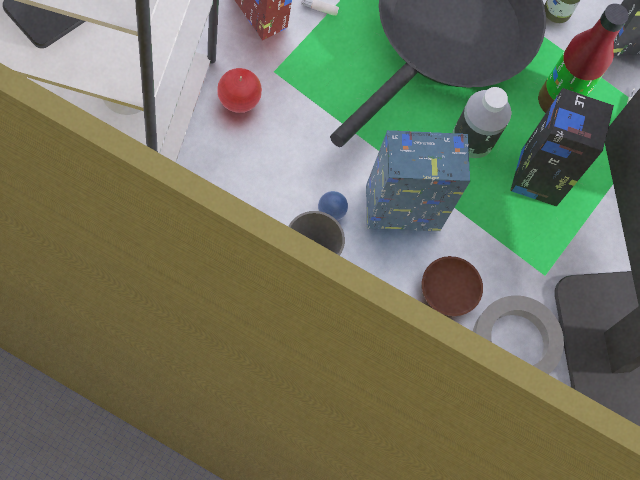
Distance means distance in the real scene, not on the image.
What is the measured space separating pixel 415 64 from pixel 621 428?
837mm

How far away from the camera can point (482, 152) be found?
5.034 feet

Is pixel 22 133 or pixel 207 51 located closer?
pixel 22 133

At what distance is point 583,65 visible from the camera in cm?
145.4

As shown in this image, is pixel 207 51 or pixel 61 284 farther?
pixel 207 51

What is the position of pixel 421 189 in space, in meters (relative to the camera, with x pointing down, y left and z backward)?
(-0.062, -0.124, -1.370)

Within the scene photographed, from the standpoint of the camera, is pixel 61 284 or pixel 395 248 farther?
pixel 395 248

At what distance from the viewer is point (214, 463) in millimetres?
1939

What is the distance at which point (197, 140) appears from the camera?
151.4cm

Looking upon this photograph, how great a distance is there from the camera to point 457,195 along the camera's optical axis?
4.555ft

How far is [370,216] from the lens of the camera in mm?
1467

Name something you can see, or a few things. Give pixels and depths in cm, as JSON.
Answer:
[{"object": "plug", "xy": [321, 6], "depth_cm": 159.3}]

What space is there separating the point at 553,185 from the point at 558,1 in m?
0.292

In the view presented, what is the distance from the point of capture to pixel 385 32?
5.090 feet

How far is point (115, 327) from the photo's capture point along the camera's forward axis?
4.656 feet

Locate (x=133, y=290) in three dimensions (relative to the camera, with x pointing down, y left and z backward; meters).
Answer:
(0.055, 0.202, -1.213)

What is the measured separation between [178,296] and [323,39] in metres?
0.583

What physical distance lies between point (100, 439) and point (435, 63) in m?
0.950
